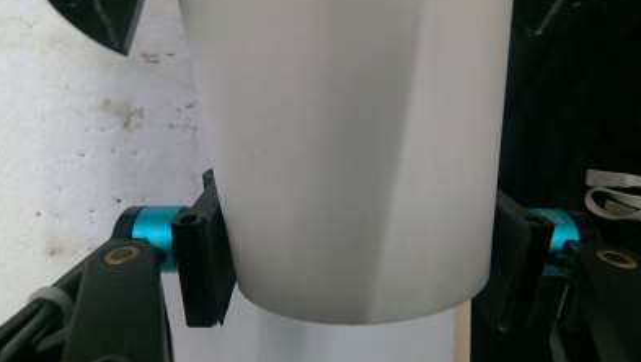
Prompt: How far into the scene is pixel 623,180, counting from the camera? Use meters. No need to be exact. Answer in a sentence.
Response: The camera sees pixel 623,180 at a depth of 0.30 meters.

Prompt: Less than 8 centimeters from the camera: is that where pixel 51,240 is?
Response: no

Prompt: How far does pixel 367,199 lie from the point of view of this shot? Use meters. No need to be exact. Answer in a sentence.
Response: The range from the camera to pixel 367,199 is 0.06 meters.

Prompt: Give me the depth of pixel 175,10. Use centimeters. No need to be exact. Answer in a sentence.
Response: The z-distance from the camera to pixel 175,10 is 18 centimeters.

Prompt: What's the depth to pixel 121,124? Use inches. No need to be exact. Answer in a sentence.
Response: Measured from the camera, pixel 121,124 is 7 inches away.

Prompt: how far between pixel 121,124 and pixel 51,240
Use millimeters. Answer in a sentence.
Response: Pixel 121,124 and pixel 51,240 are 68 millimeters apart.

